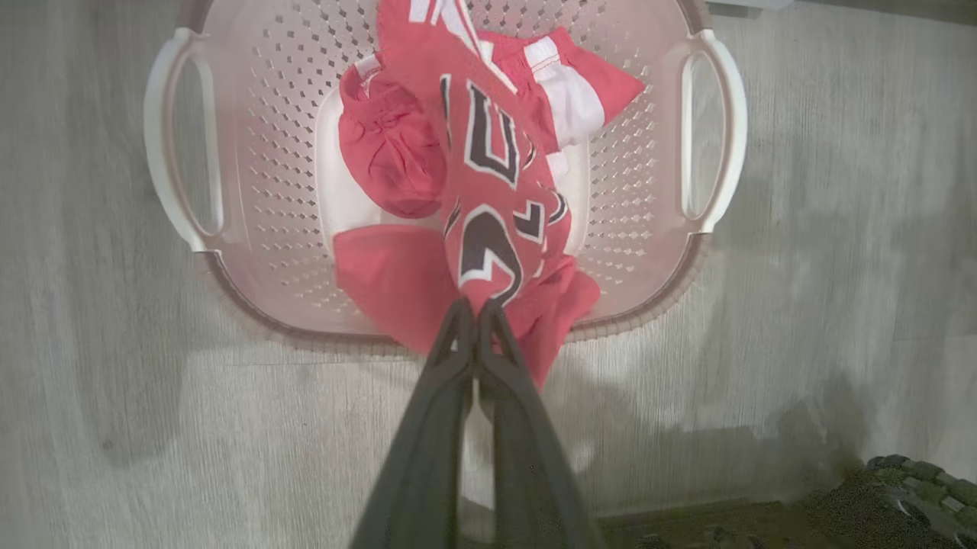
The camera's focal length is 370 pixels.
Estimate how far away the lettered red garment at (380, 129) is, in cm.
26.6
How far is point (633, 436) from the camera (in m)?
0.422
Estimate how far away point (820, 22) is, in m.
0.401
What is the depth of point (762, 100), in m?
0.401
